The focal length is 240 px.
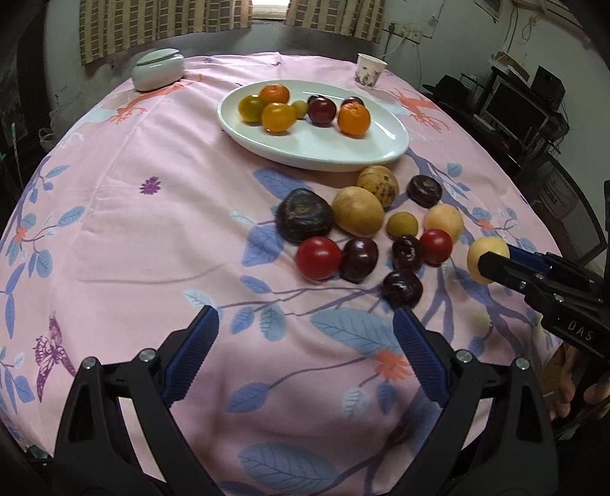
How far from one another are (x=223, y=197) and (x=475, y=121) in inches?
50.16

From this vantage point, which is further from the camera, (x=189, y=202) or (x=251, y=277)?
(x=189, y=202)

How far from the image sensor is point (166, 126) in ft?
0.879

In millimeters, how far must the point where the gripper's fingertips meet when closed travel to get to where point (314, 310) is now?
25

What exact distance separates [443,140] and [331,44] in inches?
39.06

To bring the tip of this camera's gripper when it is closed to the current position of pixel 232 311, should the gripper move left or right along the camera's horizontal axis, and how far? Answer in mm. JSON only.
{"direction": "left", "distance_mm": 48}

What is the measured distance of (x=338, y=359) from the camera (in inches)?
5.22

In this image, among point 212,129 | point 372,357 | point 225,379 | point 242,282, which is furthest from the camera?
point 212,129

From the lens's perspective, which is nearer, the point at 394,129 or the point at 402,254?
the point at 402,254

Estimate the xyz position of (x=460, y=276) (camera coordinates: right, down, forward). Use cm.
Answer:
(15.2, 3.3, 19.1)

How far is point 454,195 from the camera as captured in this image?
0.263m

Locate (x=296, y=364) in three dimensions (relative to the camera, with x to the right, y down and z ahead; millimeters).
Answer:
(-5, 74, 128)

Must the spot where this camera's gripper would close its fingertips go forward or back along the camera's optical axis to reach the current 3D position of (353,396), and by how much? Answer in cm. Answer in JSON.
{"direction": "back", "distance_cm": 2.1}

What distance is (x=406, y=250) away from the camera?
0.174m

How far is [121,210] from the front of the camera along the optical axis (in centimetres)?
17.6

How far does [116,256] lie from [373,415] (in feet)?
0.721

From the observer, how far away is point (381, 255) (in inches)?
7.45

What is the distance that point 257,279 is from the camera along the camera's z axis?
0.529 ft

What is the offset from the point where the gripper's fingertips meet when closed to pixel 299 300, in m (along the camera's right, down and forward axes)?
(-0.003, 0.004, 0.025)

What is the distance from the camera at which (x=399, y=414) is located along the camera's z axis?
3.83 inches

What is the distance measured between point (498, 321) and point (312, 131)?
30.8 cm

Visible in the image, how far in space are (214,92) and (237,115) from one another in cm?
15.8

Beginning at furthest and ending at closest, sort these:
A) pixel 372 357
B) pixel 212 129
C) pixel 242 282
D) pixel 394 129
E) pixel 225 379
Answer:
pixel 394 129 → pixel 212 129 → pixel 242 282 → pixel 372 357 → pixel 225 379

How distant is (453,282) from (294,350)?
155 mm

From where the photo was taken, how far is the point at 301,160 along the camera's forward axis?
204 mm

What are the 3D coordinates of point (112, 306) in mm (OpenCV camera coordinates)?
(-144, 48, 126)

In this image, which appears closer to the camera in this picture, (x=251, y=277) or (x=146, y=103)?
(x=251, y=277)
